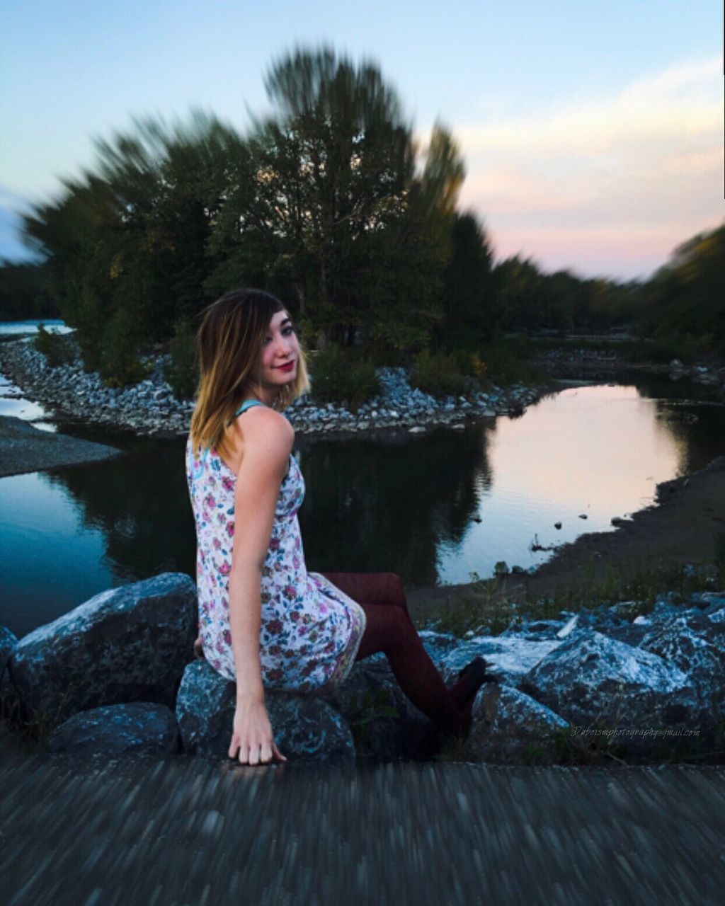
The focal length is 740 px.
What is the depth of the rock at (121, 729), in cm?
223.2
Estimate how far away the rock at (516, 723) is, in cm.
223.0
